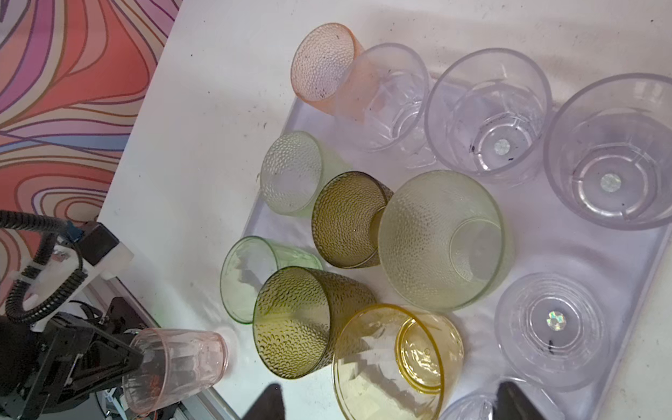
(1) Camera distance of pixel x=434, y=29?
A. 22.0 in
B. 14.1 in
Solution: B
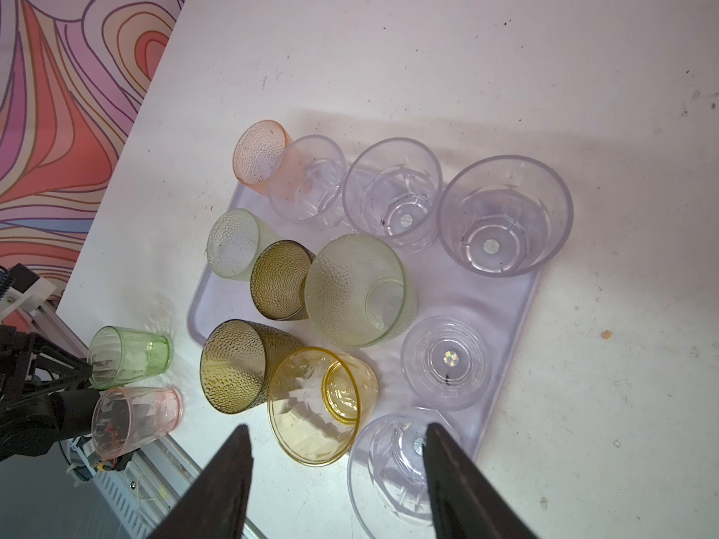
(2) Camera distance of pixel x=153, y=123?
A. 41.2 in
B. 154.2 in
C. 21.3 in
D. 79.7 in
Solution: C
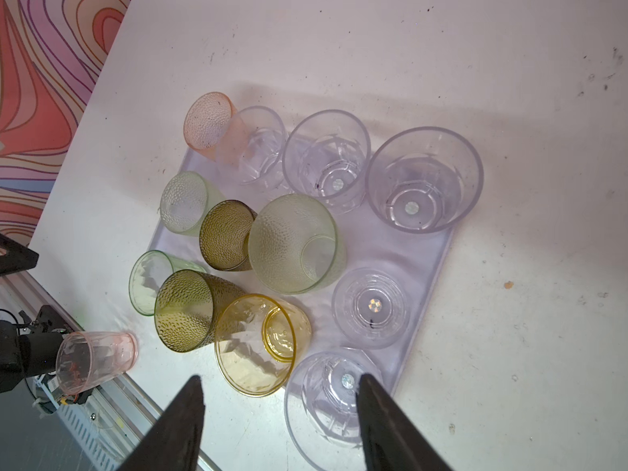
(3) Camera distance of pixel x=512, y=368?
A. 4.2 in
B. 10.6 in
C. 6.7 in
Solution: B
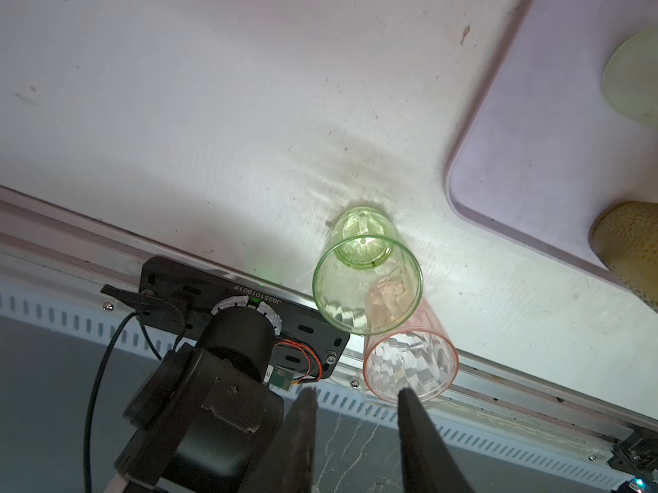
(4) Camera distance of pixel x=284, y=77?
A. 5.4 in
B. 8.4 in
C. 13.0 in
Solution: B
